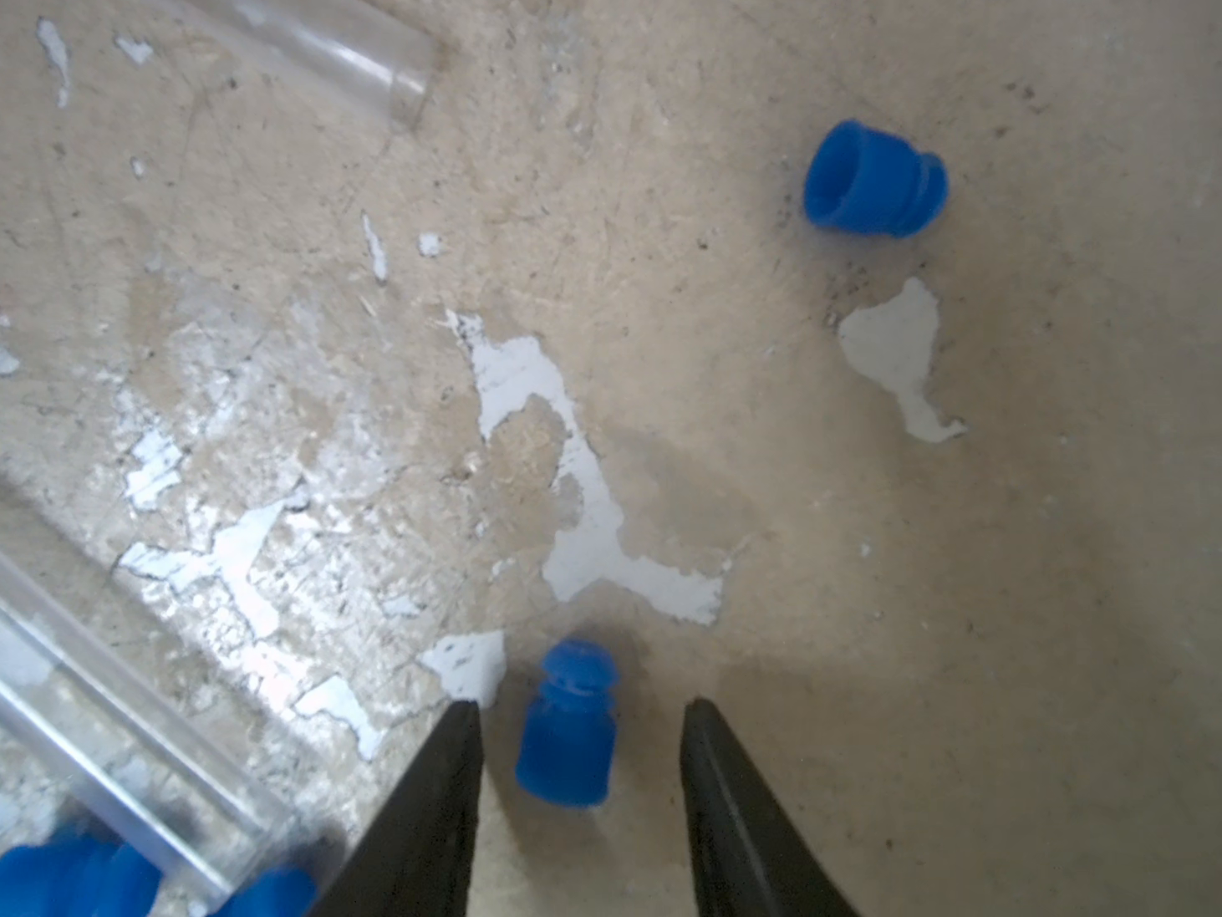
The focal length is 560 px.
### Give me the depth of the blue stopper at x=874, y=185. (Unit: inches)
3.7 inches from the camera.

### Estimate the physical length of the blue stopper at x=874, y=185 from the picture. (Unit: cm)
I'd guess 2.3 centimeters.

